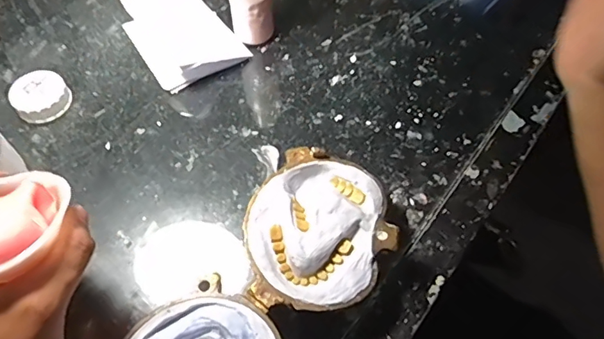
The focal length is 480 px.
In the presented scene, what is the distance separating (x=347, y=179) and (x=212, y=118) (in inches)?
5.38

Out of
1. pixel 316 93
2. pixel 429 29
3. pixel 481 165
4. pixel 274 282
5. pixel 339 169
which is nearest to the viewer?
pixel 274 282

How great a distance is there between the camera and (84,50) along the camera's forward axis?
45.2 cm

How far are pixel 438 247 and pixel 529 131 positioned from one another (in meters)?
0.134

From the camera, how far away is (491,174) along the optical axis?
370mm

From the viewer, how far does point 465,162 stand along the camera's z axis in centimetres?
37.9

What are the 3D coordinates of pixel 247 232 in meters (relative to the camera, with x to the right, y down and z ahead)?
(-0.035, 0.040, 0.312)

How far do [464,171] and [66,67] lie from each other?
1.173 feet

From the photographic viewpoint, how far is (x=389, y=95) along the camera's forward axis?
0.418 meters

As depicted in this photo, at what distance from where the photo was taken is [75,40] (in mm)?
459

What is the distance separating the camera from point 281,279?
0.982 ft

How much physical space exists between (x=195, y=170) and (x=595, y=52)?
0.282m

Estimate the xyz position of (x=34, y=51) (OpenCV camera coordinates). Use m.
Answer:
(-0.248, -0.110, 0.452)

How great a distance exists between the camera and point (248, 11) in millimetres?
421

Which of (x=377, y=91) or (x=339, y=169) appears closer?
(x=339, y=169)

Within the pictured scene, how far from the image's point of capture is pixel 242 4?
1.368 ft

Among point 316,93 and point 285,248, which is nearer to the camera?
point 285,248

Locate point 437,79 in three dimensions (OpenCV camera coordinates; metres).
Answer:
(0.119, -0.079, 0.425)

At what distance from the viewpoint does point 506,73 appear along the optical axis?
1.408ft

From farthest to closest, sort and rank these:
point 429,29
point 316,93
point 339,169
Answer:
point 429,29 → point 316,93 → point 339,169

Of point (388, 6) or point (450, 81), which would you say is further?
point (388, 6)

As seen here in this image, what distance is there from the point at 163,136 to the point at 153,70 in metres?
0.072

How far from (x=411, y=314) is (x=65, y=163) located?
28.3 cm
